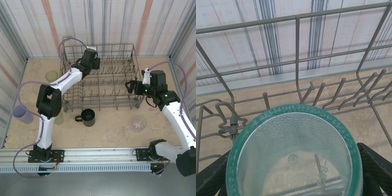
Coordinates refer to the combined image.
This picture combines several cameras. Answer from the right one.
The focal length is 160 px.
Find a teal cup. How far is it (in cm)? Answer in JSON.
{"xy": [293, 151], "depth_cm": 8.8}
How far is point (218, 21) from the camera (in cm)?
24.3
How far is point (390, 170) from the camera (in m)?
0.062
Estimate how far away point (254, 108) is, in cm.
29.7
